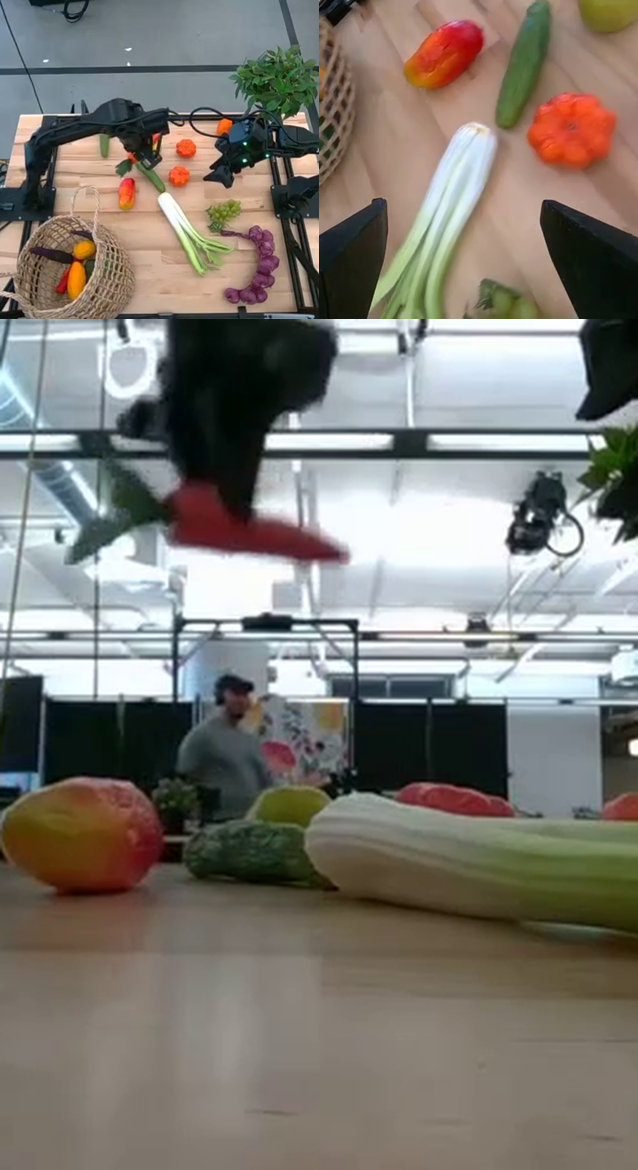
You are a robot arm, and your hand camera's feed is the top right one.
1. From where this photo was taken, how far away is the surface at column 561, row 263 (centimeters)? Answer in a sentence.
In camera coordinates, the surface at column 561, row 263 has a depth of 9.7 centimetres.
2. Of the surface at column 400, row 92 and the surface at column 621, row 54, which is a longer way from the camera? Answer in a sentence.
Of the surface at column 400, row 92 and the surface at column 621, row 54, the one sitting further away is the surface at column 400, row 92.
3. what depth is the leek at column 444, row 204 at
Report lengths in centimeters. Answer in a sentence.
In this image, the depth of the leek at column 444, row 204 is roughly 32.5 centimetres.
